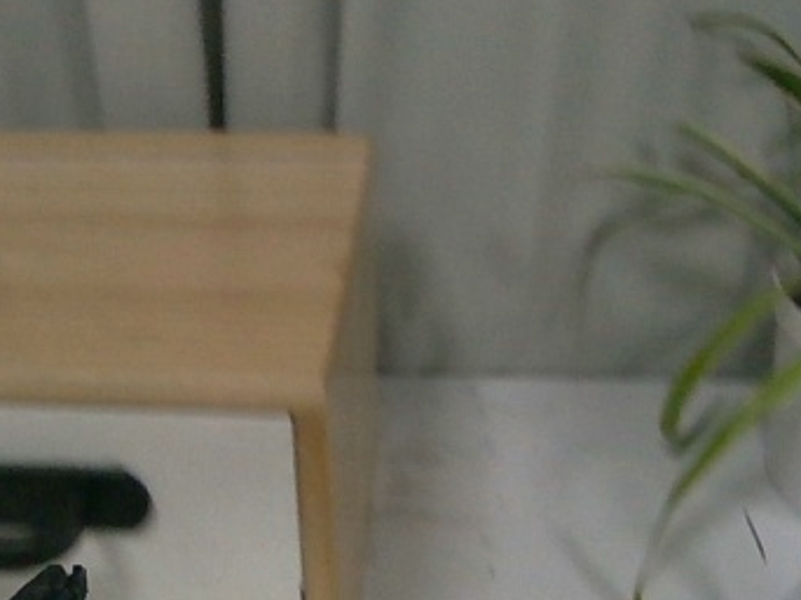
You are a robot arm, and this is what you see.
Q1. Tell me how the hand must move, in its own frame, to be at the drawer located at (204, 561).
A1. 6.0 centimetres to the left / 16.6 centimetres down / 18.4 centimetres forward

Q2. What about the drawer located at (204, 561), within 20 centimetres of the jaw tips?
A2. nope

